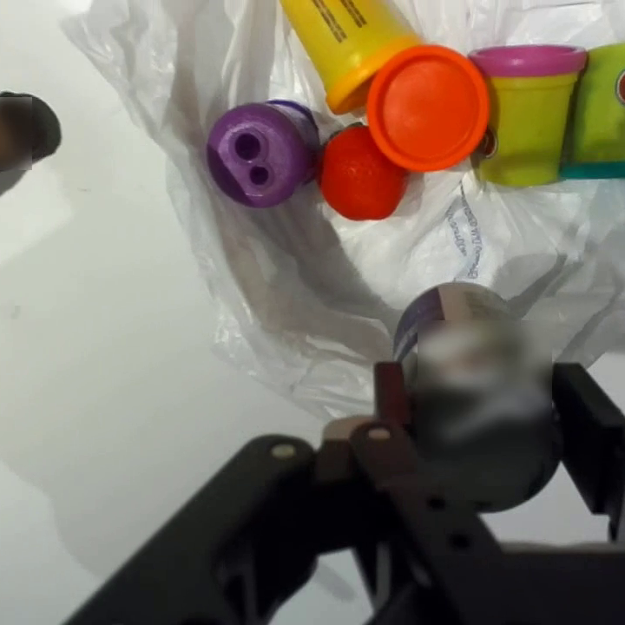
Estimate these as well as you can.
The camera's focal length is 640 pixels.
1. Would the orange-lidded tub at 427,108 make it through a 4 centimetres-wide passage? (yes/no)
no
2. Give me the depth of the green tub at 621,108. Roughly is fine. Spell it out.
twenty-seven centimetres
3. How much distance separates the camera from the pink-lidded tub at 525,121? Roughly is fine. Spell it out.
twenty-seven centimetres
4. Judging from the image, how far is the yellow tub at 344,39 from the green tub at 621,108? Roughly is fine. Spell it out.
twelve centimetres
